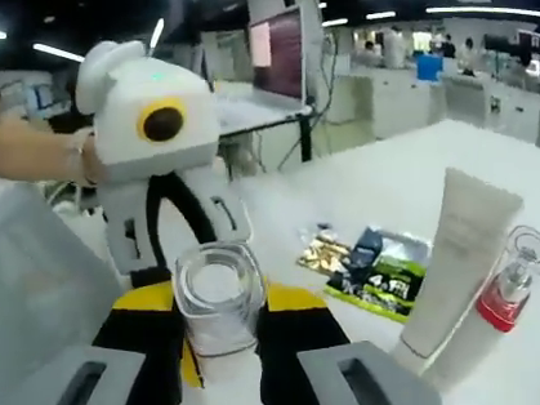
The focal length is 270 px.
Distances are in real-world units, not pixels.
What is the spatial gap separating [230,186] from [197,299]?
0.356ft

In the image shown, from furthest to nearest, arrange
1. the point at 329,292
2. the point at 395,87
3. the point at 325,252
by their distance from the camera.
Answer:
1. the point at 395,87
2. the point at 325,252
3. the point at 329,292

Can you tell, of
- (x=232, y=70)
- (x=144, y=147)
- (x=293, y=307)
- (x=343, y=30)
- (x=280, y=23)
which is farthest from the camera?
(x=232, y=70)

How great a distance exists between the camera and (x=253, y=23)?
72.9cm

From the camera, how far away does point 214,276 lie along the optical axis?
9.1cm

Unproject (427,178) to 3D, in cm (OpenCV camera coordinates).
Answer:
(35.5, -4.0, 54.0)

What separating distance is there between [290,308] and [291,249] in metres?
0.31

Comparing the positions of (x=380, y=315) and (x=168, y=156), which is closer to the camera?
(x=168, y=156)

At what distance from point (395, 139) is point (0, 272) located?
3.041 feet

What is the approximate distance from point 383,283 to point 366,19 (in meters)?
5.30

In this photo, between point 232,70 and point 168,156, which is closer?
point 168,156

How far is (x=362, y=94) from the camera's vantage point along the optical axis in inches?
129.68

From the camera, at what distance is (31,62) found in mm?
2997

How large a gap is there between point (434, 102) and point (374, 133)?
3.352 ft

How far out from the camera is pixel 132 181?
0.510ft

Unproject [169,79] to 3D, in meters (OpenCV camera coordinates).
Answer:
(-0.051, -0.064, 0.124)

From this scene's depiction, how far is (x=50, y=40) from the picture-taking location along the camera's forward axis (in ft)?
9.90

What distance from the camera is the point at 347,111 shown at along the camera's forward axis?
138.20 inches

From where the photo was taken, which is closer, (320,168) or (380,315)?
(380,315)

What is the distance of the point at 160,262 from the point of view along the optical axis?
0.464 feet

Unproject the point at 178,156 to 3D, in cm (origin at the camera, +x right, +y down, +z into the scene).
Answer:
(-5.5, -2.7, 15.8)

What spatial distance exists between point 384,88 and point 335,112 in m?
1.03

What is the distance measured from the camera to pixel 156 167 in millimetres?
155
